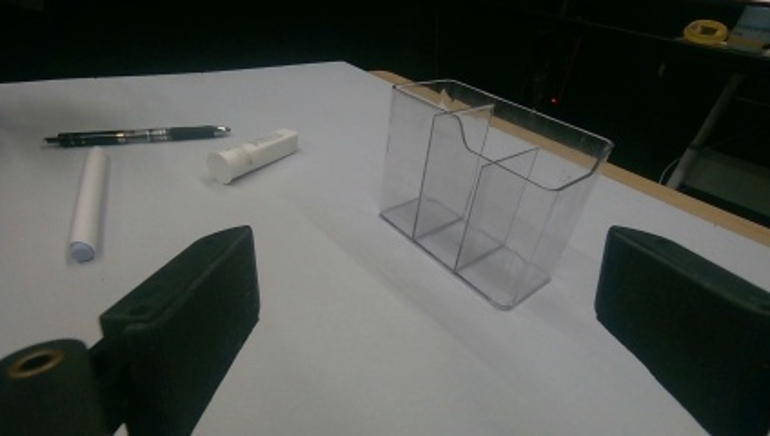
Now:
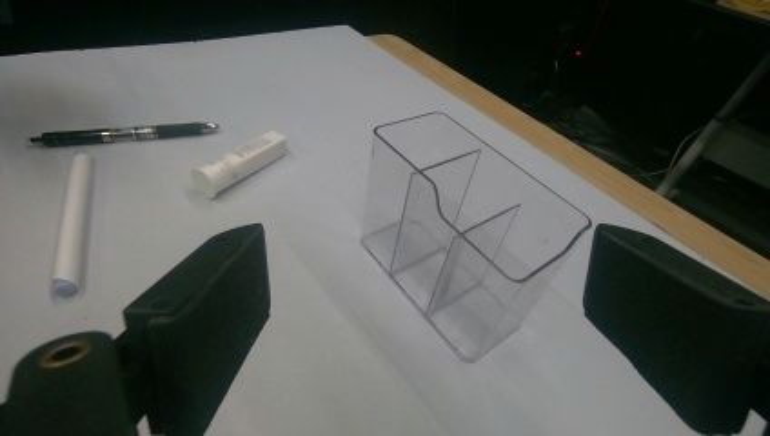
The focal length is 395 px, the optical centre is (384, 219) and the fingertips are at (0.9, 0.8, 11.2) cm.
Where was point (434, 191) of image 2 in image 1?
[460, 126]
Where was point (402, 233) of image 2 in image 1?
[421, 206]
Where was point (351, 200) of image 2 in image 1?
[365, 185]
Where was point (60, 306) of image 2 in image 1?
[76, 269]
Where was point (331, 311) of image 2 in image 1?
[357, 272]
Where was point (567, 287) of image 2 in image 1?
[588, 246]
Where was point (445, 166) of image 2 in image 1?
[466, 112]
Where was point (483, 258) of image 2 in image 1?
[518, 177]
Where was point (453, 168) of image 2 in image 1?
[472, 115]
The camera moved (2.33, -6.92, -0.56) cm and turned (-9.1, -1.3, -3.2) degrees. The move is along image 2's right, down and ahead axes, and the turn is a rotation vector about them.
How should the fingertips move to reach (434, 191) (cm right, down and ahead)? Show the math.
In image 1: (460, 126)
Lens distortion: small
Without the rotation = (460, 126) rotated by (9.1, 1.3, 3.2) degrees = (481, 61)
Parallax in y = 61 - 191 = -130 px
Pixels from centre = 61 - 219 = -158 px
Depth = (focal length * move down - pixels from centre * move ahead) / parallax = (395 * (-6.92) - (-158) * (-0.56)) / (-130) = (-2733.4 - 88.48) / (-130) = -2821.88 / (-130) = 21.7 cm
Right of the camera = (x - centre x) * depth / focal length = (434 - 384) * 21.7 / 395 = 2.7 cm
Down from the camera = (y - centre y) * depth / focal length = (191 - 219) * 21.7 / 395 = -1.5 cm
Offset = (right, down, depth) - fingertips = (2.7, -1.5, 21.7) - (0.9, 0.8, 11.2) = (1.8, -2.3, 10.5) cm
Would closing now pinch that exact spot? no
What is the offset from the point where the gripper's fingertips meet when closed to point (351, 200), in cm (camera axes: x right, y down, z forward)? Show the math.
In image 1: (365, 185)
Lens distortion: small
Without the rotation = (365, 185) rotated by (9.1, 1.3, 3.2) degrees = (377, 120)
Parallax in y = 120 - 200 = -80 px
Pixels from centre = 120 - 219 = -99 px
Depth = (focal length * move down - pixels from centre * move ahead) / parallax = (395 * (-6.92) - (-99) * (-0.56)) / (-80) = (-2733.4 - 55.44) / (-80) = -2788.84 / (-80) = 34.9 cm
Right of the camera = (x - centre x) * depth / focal length = (351 - 384) * 34.9 / 395 = -2.9 cm
Down from the camera = (y - centre y) * depth / focal length = (200 - 219) * 34.9 / 395 = -1.7 cm
Offset = (right, down, depth) - fingertips = (-2.9, -1.7, 34.9) - (0.9, 0.8, 11.2) = (-3.8, -2.5, 23.7) cm
Would closing now pinch that exact spot? no
